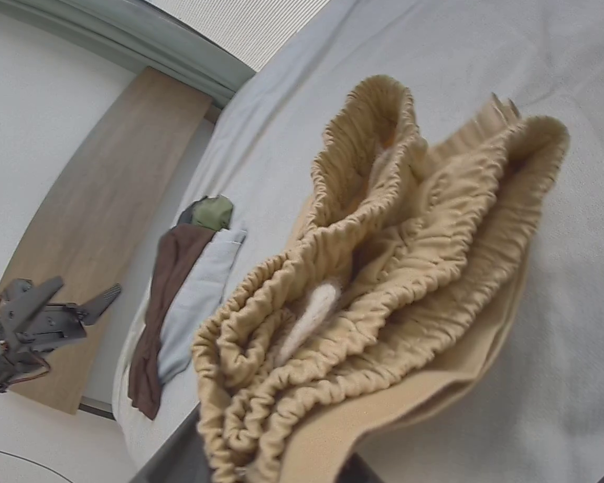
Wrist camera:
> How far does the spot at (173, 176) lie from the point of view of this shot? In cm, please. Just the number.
104.7
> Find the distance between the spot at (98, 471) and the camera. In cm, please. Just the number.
55.8
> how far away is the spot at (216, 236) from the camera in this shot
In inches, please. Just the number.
18.2
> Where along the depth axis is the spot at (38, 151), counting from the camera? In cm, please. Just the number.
71.9
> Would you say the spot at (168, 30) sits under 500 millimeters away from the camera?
Nope.
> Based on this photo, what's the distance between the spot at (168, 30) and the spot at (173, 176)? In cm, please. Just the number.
67.7
